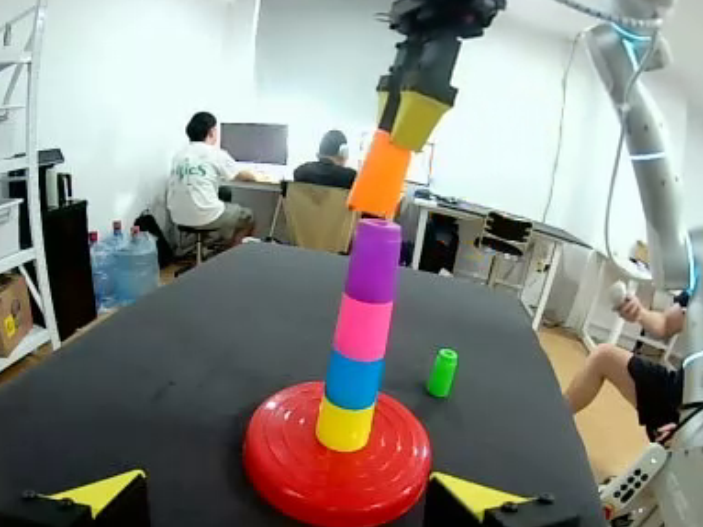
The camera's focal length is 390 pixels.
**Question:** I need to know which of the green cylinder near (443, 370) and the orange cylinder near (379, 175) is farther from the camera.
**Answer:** the green cylinder

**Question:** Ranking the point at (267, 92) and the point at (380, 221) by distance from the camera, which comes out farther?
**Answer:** the point at (267, 92)

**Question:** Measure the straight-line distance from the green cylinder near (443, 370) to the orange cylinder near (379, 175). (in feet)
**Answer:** 0.9 ft

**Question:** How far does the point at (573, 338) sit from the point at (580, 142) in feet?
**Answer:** 5.5 ft

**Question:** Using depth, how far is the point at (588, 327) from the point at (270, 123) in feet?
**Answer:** 9.7 ft

